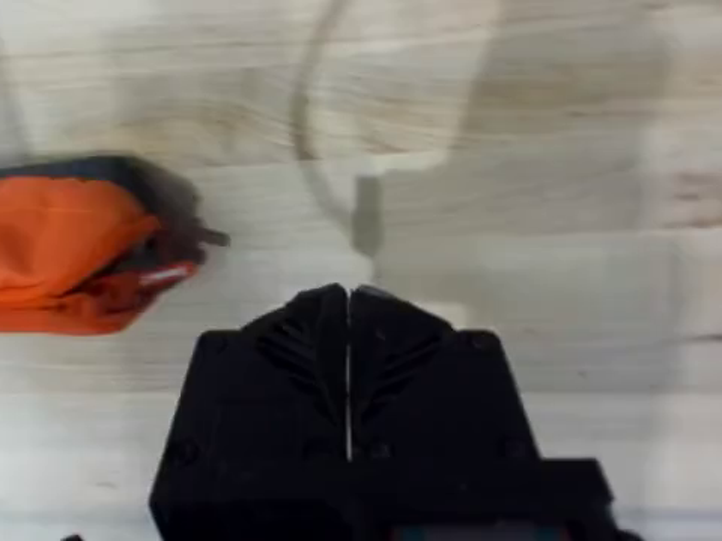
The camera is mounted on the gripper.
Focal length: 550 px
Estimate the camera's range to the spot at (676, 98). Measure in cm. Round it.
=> 24 cm
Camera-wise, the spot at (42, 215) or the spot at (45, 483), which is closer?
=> the spot at (42, 215)
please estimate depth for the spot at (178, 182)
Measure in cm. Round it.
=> 28 cm
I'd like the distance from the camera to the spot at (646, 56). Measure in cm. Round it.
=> 23 cm
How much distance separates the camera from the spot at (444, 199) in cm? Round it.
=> 27 cm
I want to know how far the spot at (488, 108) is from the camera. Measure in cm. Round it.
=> 25 cm
